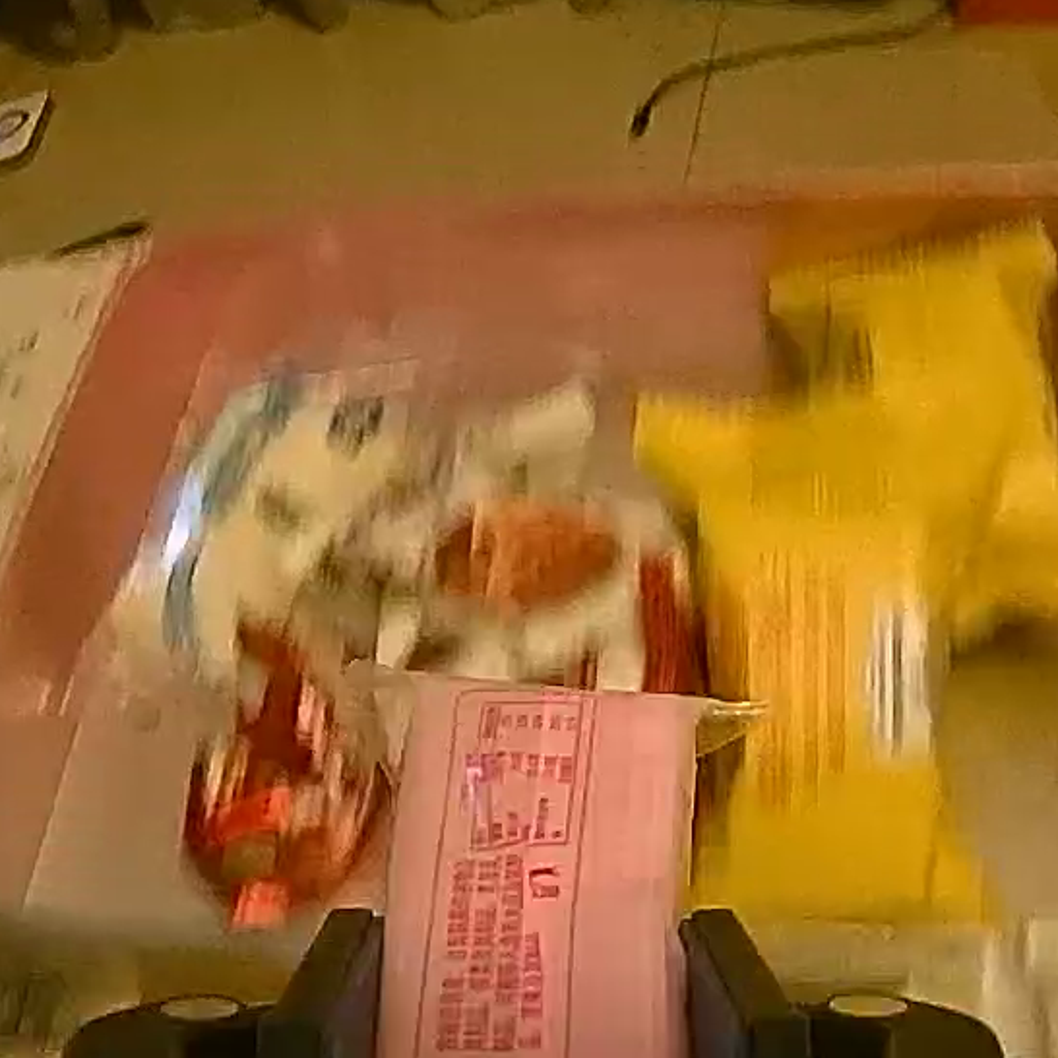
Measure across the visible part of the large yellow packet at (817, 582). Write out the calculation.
True size ≈ 9.6 cm
Edges: (817, 400), (817, 917)
Size in the image = 917 − 400 = 517 px
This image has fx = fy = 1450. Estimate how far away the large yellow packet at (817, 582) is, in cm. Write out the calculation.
Distance from the camera = focal length × true size / size in the image = 1450 × 9.6 / 517 = 26.9 cm
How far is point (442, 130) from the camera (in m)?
1.03
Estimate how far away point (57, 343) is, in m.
0.44
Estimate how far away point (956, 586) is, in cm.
25.6
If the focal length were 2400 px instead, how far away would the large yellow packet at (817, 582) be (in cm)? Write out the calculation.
Distance from the camera = focal length × true size / size in the image = 2400 × 9.6 / 517 = 44.6 cm
